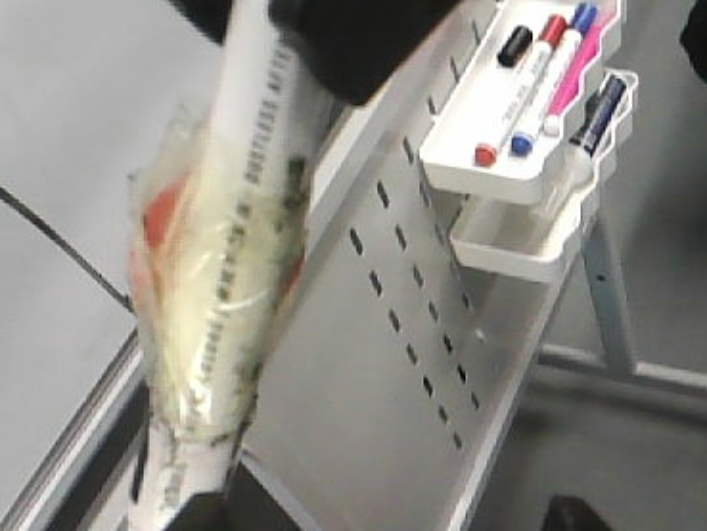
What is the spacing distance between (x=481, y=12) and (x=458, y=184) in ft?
0.483

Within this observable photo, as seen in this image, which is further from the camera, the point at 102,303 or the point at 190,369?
the point at 102,303

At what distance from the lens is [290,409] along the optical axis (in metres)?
0.532

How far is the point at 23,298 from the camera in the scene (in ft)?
1.173

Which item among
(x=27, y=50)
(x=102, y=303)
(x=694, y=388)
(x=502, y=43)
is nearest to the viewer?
(x=27, y=50)

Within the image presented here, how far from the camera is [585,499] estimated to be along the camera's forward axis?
1.165 meters

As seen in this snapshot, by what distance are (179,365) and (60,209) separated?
258 mm

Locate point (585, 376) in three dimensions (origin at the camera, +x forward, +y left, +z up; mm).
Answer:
(1276, -317, -152)

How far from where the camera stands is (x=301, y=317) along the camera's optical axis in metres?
0.529

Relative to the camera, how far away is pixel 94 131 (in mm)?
374

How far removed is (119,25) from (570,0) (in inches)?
16.87

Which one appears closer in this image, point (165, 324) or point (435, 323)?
point (165, 324)

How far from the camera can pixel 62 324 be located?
375 mm

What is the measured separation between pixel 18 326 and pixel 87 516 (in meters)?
0.099

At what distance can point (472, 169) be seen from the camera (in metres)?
0.611

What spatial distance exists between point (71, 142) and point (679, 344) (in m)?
1.069

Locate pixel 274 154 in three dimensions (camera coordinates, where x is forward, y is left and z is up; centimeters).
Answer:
(11.6, 1.0, 1.4)

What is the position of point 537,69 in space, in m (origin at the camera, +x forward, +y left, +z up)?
(0.667, -0.130, 0.138)

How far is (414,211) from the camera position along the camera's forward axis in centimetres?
63.2

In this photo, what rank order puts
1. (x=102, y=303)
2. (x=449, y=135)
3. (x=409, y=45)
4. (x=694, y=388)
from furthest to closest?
(x=694, y=388), (x=449, y=135), (x=102, y=303), (x=409, y=45)

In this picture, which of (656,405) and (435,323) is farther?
(656,405)

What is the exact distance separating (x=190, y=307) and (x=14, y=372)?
261 mm

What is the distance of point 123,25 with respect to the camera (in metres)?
0.379
